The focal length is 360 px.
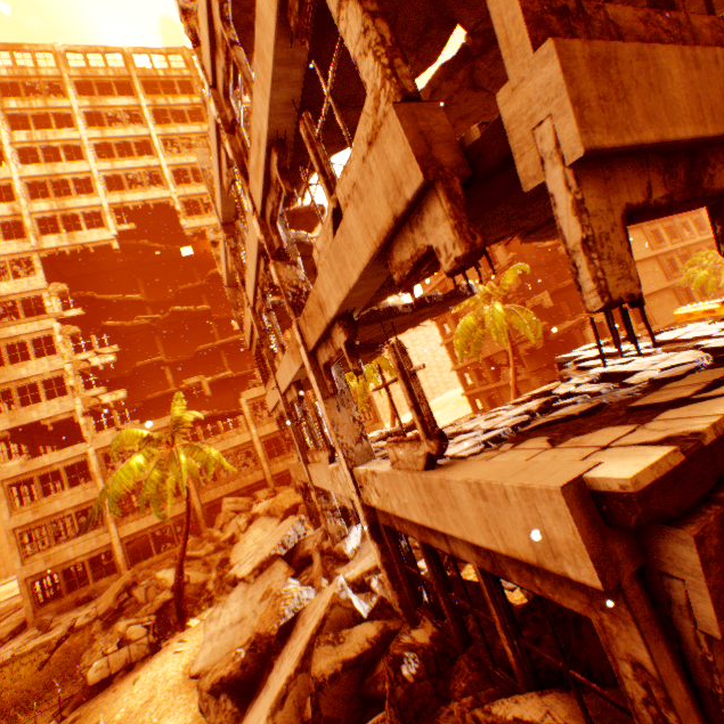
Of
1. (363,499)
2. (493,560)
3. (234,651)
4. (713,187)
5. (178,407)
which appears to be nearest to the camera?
(713,187)

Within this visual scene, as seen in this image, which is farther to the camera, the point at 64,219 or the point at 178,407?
the point at 64,219

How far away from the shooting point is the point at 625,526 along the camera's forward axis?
230 centimetres

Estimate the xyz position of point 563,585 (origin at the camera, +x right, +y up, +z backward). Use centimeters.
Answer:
(155, -172, -280)

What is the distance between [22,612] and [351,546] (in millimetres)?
31829

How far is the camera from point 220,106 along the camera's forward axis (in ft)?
25.7

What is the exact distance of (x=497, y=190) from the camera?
3.24m

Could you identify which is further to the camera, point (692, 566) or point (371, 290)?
point (371, 290)

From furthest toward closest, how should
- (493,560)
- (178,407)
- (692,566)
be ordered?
(178,407), (493,560), (692,566)

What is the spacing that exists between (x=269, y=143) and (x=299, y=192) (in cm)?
170

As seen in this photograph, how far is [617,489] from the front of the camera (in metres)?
2.25

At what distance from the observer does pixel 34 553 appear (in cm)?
2226

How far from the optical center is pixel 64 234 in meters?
27.1

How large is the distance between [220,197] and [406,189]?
403 inches

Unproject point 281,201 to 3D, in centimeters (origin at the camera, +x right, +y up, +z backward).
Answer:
(-148, 293, -666)

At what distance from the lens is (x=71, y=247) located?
27.0 metres

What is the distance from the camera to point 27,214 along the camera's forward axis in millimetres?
26448

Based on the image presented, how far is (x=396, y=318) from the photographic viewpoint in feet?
26.8

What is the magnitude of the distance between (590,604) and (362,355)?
8065mm

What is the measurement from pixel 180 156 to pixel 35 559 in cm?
3128

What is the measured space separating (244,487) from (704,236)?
161 ft

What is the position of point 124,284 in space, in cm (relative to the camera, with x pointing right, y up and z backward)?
(-2261, 738, -3481)

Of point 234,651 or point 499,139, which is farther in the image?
point 234,651
